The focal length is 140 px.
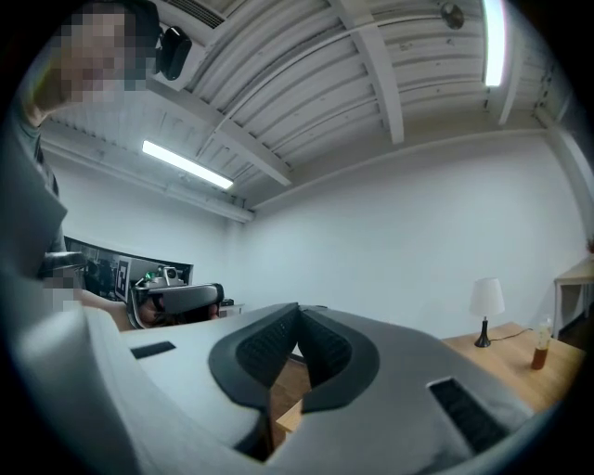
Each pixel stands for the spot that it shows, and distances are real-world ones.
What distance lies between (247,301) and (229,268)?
769mm

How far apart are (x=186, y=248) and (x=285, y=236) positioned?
6.217ft

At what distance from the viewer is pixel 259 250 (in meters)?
2.408

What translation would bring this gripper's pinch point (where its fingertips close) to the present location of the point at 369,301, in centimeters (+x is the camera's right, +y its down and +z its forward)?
(75.3, 63.5, 116.5)

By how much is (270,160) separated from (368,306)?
213.3cm

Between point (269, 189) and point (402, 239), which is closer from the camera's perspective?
point (402, 239)

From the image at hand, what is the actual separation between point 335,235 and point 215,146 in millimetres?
2048

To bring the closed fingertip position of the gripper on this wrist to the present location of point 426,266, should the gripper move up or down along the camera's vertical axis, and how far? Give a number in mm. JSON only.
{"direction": "down", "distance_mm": 251}

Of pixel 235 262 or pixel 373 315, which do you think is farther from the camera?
pixel 235 262

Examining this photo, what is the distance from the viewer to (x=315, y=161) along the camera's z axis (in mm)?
1941

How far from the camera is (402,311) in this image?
41.79 inches

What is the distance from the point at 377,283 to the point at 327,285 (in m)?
0.568

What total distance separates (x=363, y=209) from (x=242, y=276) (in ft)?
7.856

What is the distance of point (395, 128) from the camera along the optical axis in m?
1.081

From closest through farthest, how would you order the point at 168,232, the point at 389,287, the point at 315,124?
the point at 389,287 → the point at 315,124 → the point at 168,232

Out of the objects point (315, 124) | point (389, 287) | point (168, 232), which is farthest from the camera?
point (168, 232)

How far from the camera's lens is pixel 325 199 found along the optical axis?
1.840 m

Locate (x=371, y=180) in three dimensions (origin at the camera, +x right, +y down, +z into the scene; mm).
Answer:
(891, -653, 1506)

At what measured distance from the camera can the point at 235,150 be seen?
142.8 cm

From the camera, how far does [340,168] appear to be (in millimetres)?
1670

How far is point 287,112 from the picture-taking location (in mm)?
1272

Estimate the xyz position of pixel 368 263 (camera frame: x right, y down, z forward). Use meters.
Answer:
(0.743, 0.310, 1.370)

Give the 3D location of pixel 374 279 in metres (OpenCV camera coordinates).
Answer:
(0.790, 0.464, 1.295)

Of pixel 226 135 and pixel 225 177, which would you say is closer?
pixel 226 135

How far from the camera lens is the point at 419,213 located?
1.145 metres

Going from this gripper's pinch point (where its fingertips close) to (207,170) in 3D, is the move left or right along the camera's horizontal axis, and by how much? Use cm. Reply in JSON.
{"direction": "left", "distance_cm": 99.0}

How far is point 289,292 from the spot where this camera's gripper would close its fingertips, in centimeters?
193.0
